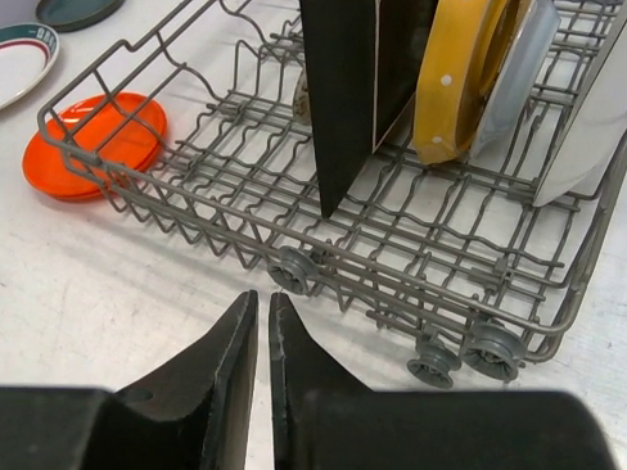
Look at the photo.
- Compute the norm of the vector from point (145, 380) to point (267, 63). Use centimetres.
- 53.5 cm.
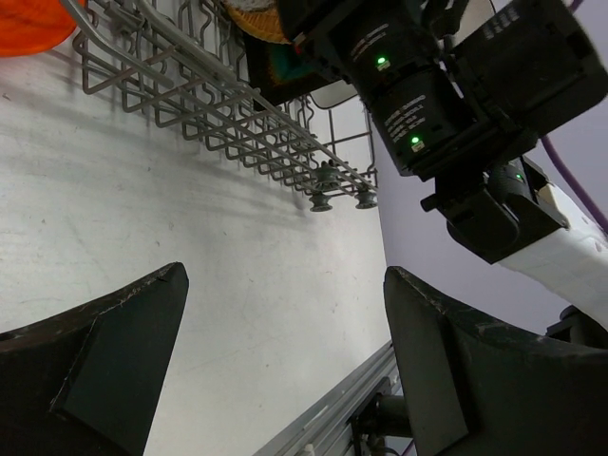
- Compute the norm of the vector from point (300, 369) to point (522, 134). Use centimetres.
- 33.2 cm.
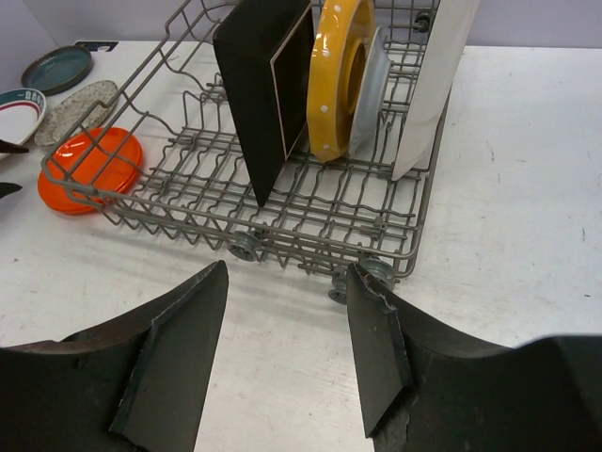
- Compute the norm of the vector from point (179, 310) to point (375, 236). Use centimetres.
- 33.3 cm.
